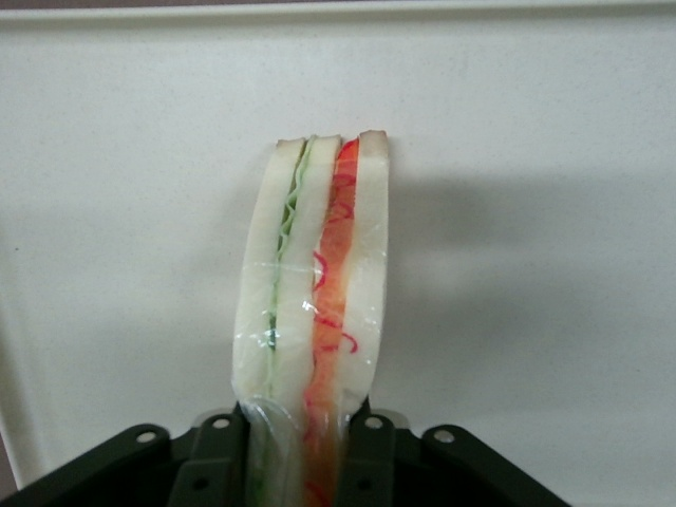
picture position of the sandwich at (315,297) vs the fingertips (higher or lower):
higher
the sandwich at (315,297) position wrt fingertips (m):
0.00 right, then 0.05 up, then 0.03 back
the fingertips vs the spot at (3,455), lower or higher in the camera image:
higher
